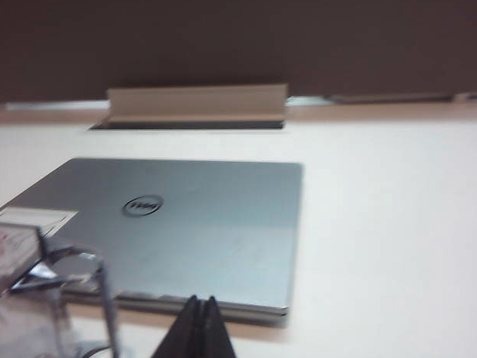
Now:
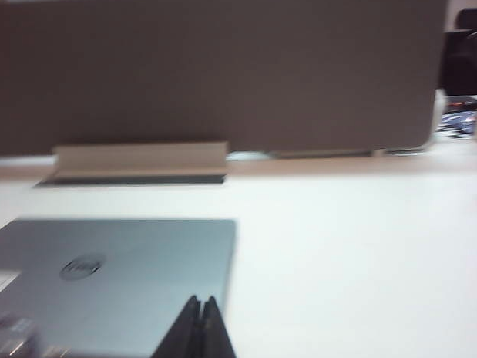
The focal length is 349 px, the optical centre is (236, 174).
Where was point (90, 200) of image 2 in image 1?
[145, 142]
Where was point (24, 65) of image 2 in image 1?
[74, 1]
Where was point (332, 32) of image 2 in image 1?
out of view
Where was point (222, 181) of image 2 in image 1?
[281, 127]
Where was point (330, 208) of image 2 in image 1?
[409, 156]
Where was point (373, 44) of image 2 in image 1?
out of view
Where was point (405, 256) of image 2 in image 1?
out of view
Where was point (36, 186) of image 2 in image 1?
[91, 128]
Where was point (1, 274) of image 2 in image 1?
[62, 209]
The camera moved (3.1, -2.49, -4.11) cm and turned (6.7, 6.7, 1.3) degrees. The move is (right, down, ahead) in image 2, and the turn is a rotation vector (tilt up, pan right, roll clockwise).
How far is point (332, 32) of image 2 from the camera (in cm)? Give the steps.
Match in image 1: out of view, so can't triangulate
Depth by eye ≈ 64.6 cm
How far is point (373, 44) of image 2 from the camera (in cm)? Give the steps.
Match in image 1: out of view, so can't triangulate
Depth by eye ≈ 65.2 cm
